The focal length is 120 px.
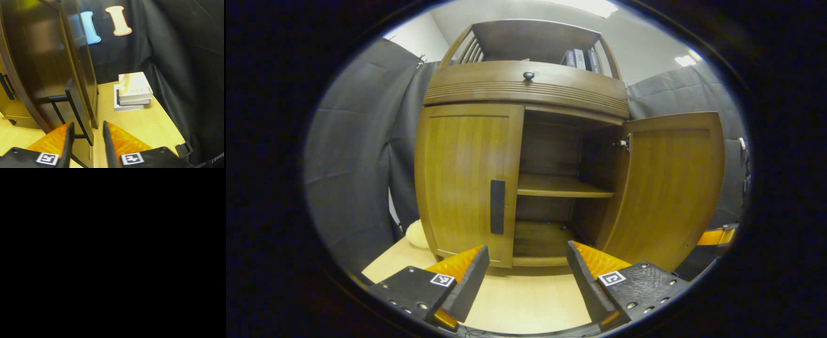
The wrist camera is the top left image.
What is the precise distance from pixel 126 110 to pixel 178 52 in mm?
666

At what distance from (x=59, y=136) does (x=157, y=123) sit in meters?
0.49

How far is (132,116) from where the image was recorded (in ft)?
1.81

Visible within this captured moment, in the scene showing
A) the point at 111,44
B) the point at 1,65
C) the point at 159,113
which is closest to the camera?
the point at 1,65

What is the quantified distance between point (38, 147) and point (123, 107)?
0.52 meters

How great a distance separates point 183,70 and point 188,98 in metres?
0.28

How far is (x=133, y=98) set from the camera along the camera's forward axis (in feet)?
1.77

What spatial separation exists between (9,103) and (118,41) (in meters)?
0.89

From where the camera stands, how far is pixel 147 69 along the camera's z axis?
0.99 meters

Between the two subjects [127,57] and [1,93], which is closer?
[1,93]

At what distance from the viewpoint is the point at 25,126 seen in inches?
20.17

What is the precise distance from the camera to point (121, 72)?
97.4 cm

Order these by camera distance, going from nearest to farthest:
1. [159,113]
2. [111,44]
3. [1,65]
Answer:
[1,65], [159,113], [111,44]

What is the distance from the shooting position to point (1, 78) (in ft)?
1.03

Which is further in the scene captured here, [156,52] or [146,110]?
[156,52]

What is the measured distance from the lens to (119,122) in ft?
1.73

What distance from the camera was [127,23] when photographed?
84.0 cm

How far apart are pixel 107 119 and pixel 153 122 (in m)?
0.22

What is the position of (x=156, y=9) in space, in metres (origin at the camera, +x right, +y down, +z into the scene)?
(0.424, -0.686, 0.759)

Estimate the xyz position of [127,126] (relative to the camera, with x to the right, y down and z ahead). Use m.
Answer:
(0.075, 0.215, 0.504)

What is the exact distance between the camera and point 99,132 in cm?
49.7

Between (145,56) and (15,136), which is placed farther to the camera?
(145,56)

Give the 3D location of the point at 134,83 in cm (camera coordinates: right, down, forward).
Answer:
(11.8, -0.3, 62.0)
